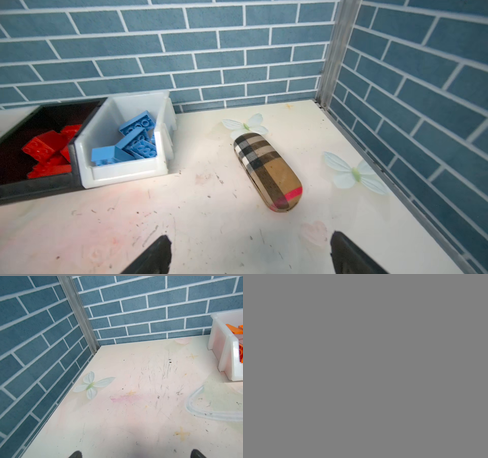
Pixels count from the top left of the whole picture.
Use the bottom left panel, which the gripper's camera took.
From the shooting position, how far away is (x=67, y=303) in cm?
48.3

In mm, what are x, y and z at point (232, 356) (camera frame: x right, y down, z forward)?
(205, -18, 209)

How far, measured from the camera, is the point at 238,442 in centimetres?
15.2

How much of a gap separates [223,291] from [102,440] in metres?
0.481

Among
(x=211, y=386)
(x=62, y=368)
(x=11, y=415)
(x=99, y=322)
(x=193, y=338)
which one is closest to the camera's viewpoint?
(x=211, y=386)

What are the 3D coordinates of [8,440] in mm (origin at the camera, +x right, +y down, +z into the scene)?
(-249, 154, 290)

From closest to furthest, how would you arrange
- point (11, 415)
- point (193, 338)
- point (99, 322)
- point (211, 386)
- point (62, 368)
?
point (211, 386) → point (11, 415) → point (193, 338) → point (62, 368) → point (99, 322)

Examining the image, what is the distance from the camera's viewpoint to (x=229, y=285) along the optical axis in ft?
1.106

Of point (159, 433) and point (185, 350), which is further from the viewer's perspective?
point (185, 350)

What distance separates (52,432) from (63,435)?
0.032 metres

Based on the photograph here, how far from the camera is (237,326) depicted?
1.025ft

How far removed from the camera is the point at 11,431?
0.995 ft

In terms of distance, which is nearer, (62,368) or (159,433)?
(159,433)

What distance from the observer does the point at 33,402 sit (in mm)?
350

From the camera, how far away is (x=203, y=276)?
342mm

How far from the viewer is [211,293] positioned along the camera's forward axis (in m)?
0.355

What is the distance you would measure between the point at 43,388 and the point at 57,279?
0.326m

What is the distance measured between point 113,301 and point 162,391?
0.328 m

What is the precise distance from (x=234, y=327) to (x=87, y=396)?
39.6cm

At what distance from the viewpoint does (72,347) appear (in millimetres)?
493

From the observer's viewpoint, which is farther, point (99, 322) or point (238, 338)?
point (99, 322)

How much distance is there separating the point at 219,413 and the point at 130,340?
0.382m

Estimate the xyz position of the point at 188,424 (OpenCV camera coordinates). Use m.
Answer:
(0.115, 0.094, 0.193)
